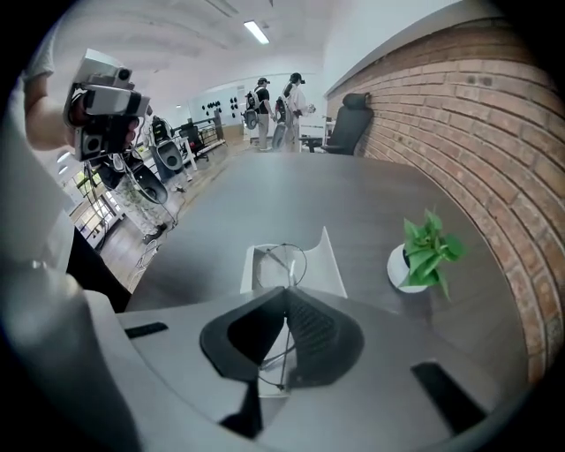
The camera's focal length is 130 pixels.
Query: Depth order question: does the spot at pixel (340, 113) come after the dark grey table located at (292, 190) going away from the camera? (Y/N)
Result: Y
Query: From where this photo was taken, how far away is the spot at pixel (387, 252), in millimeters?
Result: 171 mm
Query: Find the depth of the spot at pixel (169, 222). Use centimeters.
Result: 139.6 cm
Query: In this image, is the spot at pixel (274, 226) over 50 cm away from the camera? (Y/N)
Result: N
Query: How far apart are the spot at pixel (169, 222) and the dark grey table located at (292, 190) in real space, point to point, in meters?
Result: 1.876 m
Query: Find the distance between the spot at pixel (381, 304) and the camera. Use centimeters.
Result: 12.2 cm
